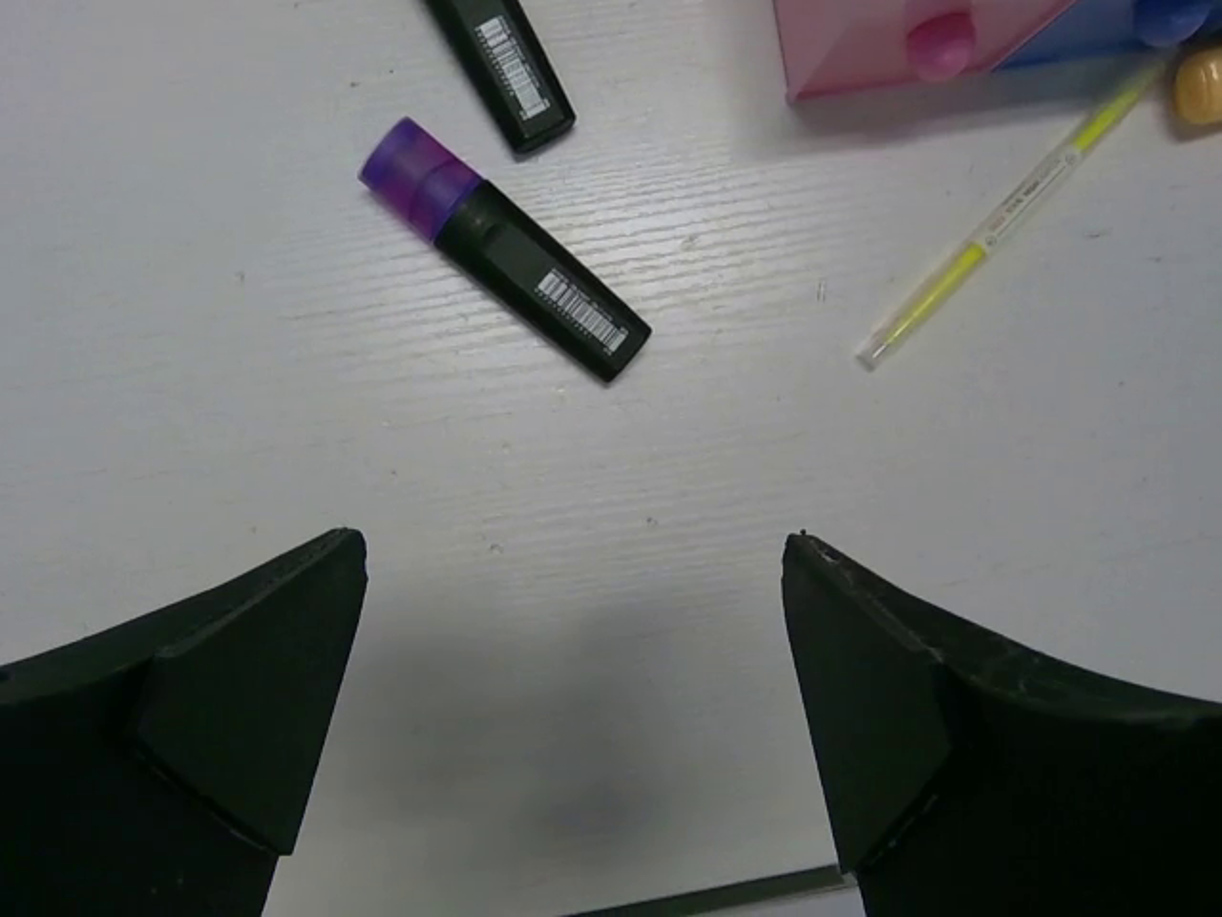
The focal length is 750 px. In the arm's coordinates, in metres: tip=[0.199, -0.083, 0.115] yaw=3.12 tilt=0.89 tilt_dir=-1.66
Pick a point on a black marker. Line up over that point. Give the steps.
Black marker: pixel (455, 209)
Going straight down, the gripper lands at: (554, 514)
Error right in the picture ~ -0.032 m
Error up in the picture ~ 0.097 m
Picture right, in the arm's axes = (cos(yaw), sin(yaw)) = (cos(3.12), sin(3.12)) = (-1.000, 0.022)
Picture up, in the arm's axes = (-sin(yaw), cos(yaw)) = (-0.022, -1.000)
Move = error right * picture right + error up * picture up = -0.032 * (-1.000, 0.022) + 0.097 * (-0.022, -1.000) = (0.030, -0.098) m
Target = tip + move = (0.199, -0.083) + (0.030, -0.098) = (0.229, -0.181) m
Length of the move = sqrt(0.030**2 + (-0.098)**2) = 0.102 m
Lined up before the move (within 0.02 m)? 0.102 >= 0.02, so no
